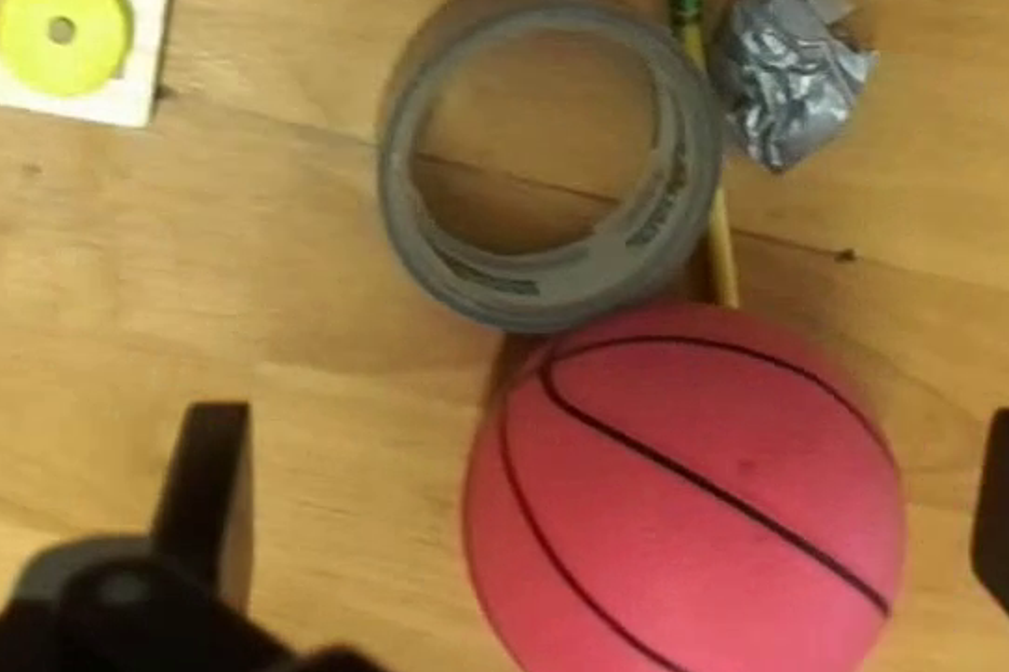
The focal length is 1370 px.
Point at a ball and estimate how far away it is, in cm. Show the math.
Position in the image: (684, 492)
Opposite edges: (464, 524), (903, 524)
Apparent size = 903 - 464 = 439 px
True size ≈ 11.0 cm
Distance from the camera = focal length × true size / apparent size = 1370 × 11.0 / 439 = 34.3 cm
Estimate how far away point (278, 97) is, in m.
0.402
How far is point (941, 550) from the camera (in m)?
0.446
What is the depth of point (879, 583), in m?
0.334
